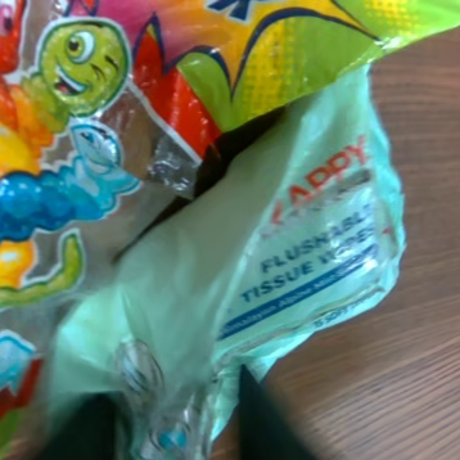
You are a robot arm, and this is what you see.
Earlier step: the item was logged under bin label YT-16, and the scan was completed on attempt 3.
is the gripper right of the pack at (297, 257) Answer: no
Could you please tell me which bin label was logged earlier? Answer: Bin label YT-16.
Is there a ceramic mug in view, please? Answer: No, there is no ceramic mug in view.
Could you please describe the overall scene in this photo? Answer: Two plastic packages lie on a brown, wood-grained surface. One is colourful with cartoon worm-like characters, and the other is pale green with printing that mentions flushable tissue wipes. Dark, blurry shapes, probably the gripper's tips, appear at the bottom edge.
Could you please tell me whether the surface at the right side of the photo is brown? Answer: Yes, it is brown.
